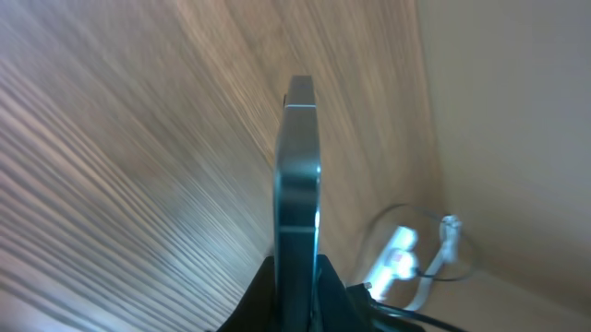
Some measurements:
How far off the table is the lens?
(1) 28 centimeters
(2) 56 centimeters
1
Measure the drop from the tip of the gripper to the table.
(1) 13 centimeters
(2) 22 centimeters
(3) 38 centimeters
2
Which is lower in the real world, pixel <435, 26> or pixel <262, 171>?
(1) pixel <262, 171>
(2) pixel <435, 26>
1
